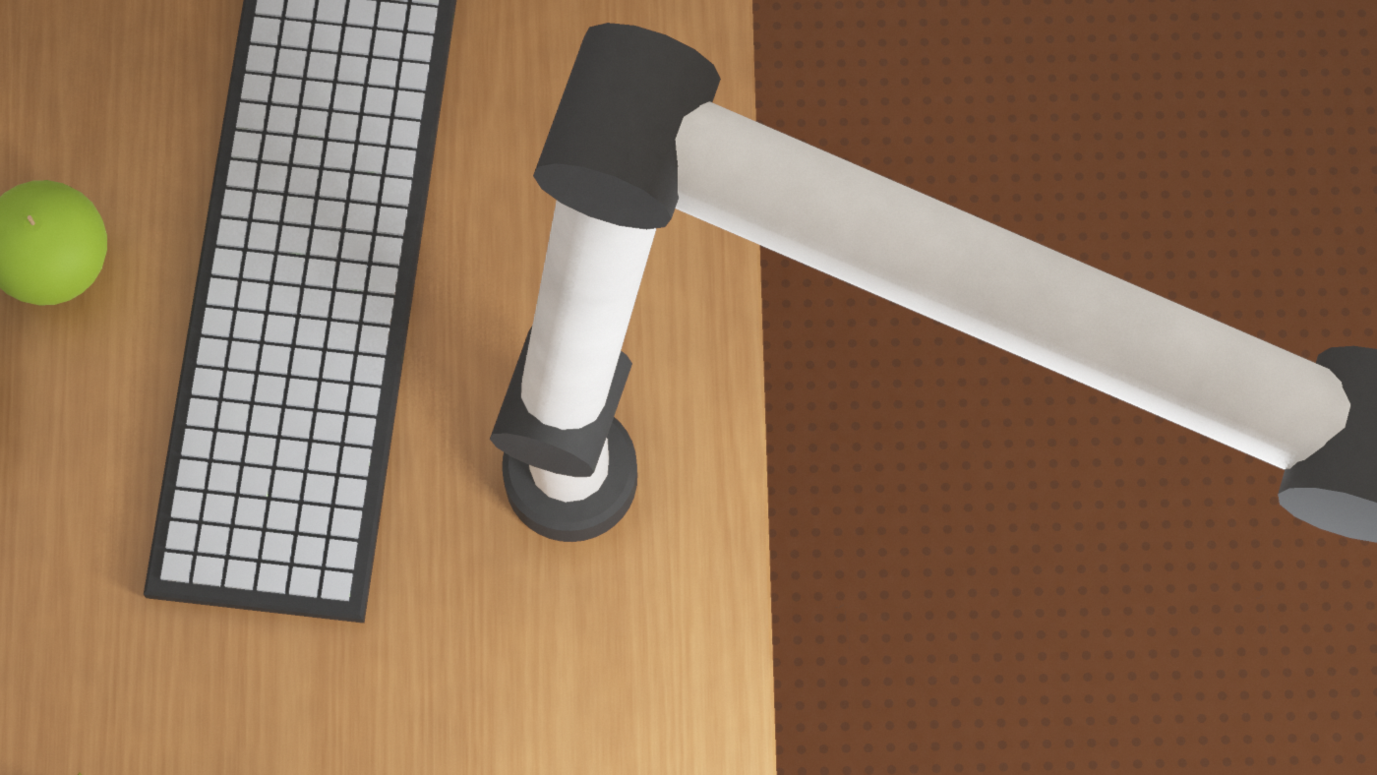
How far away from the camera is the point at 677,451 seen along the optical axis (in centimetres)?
196.7

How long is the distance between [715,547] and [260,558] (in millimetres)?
268

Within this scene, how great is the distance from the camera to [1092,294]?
137.1cm

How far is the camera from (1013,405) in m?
2.753

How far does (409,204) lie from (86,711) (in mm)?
360

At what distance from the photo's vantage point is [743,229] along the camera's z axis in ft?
4.489

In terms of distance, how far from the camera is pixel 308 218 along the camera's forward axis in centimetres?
199.2

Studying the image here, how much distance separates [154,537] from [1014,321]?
2.409ft

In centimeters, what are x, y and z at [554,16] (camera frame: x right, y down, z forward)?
(-8.4, -23.1, 204.9)

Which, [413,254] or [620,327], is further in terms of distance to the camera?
[413,254]

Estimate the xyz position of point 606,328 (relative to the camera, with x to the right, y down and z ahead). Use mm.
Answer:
(-40, -28, 1589)

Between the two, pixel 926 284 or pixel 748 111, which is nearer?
pixel 926 284

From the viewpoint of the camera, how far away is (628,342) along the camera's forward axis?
1987 millimetres

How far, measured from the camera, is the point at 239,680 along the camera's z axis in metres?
1.927

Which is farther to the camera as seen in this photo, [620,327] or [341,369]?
[341,369]

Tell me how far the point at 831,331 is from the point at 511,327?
81.4 cm

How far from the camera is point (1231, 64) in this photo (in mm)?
2842
